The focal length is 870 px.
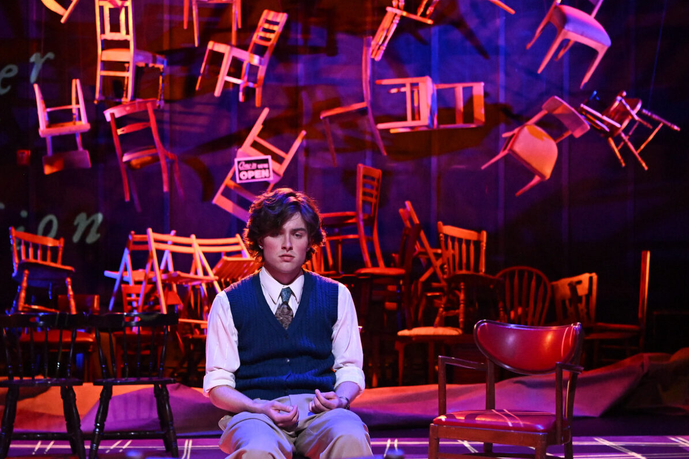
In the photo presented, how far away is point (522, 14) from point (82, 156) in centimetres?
432

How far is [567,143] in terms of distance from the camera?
814 cm

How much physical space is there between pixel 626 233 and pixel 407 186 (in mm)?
2082

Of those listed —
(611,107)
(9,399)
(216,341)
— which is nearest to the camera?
(216,341)

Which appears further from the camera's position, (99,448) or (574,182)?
(574,182)

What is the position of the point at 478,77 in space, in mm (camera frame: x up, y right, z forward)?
(1432, 1262, 8257)

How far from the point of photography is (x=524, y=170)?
8181mm

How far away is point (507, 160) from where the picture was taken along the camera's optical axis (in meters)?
8.20

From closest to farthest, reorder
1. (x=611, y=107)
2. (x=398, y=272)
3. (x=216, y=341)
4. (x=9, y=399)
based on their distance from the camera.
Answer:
1. (x=216, y=341)
2. (x=9, y=399)
3. (x=398, y=272)
4. (x=611, y=107)

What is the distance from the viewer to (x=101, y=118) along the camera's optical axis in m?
8.10

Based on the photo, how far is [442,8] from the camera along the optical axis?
8.30 metres

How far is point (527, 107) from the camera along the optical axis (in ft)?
27.0

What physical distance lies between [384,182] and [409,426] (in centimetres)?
308

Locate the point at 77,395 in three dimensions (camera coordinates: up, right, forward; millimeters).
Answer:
(-1109, -1788, 5757)

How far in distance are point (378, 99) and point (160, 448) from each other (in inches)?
165

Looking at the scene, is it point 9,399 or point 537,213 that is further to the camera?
point 537,213

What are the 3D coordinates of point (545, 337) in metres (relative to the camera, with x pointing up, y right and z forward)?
(-0.45, 0.84, 3.61)

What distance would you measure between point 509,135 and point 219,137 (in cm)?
272

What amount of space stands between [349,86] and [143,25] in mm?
2003

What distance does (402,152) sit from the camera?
822 cm

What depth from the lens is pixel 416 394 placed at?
19.2ft

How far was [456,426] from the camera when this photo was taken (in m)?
3.35
